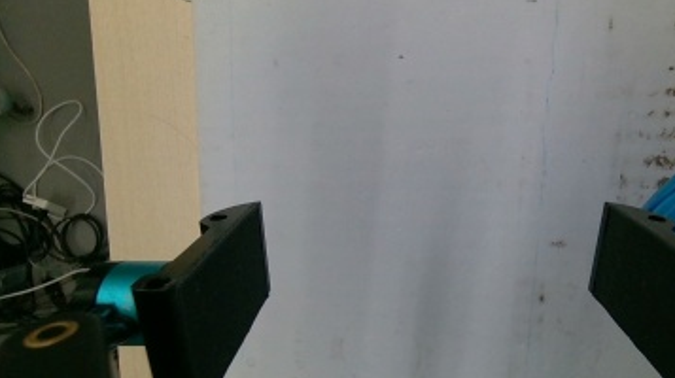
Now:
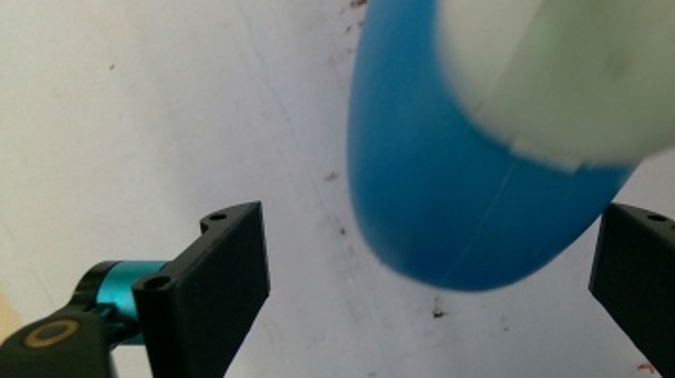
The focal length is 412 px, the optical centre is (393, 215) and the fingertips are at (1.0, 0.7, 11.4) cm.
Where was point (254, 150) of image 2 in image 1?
[495, 186]
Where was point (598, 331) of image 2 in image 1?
out of view
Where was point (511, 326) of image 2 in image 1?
out of view
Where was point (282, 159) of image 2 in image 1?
[518, 207]
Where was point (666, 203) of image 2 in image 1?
out of view
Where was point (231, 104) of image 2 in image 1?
[495, 136]
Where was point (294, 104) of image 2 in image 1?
[557, 161]
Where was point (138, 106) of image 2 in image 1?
[407, 101]
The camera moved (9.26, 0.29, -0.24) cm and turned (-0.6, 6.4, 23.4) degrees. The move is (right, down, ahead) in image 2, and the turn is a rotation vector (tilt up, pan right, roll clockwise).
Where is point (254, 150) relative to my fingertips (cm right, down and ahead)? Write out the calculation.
Same point in image 1: (495, 186)
Lens distortion: small
Corrected for the turn = (495, 186) rotated by (0.6, -6.4, -23.4) degrees = (428, 154)
Parallax in x = 428 - 254 = 174 px
Pixels from centre = 428 - 393 = 35 px
Depth = (focal length × move right - pixels from centre × move ahead) / parallax = (412 × 9.26 - 35 × (-0.24)) / 174 = (3815.12 - (-8.4)) / 174 = 3823.52 / 174 = 22.0 cm
Right of the camera = (x - centre x) × depth / focal length = (254 - 393) × 22.0 / 412 = -7.4 cm
Down from the camera = (y - centre y) × depth / focal length = (150 - 215) × 22.0 / 412 = -3.5 cm
From the fingertips = (right, down, depth) - fingertips = (-7.4, -3.5, 22.0) - (1.0, 0.7, 11.4) = (-8.4, -4.2, 10.6) cm
If I closed now, would that point be between the fingertips? no
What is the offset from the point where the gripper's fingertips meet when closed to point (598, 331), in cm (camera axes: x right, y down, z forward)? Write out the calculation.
Same point in image 1: out of view, so can't triangulate
Depth by eye ≈ 24.1 cm
Right of the camera = (x - centre x) × depth / focal length = (598 - 393) × 24.1 / 412 = 12.0 cm
Down from the camera = (y - centre y) × depth / focal length = (331 - 215) × 24.1 / 412 = 6.8 cm
From the fingertips = (right, down, depth) - fingertips = (12.0, 6.8, 24.1) - (1.0, 0.7, 11.4) = (11.0, 6.1, 12.7) cm
If I closed now, would that point be between the fingertips? no
